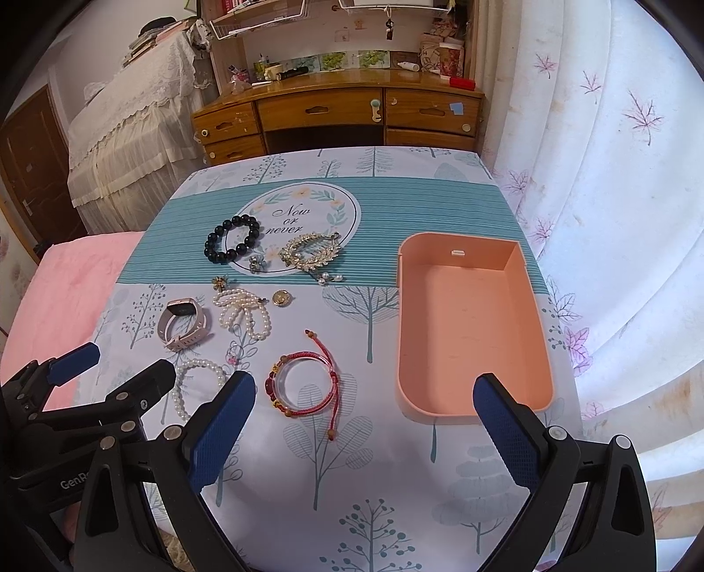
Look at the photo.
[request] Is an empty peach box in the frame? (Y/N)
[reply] Y
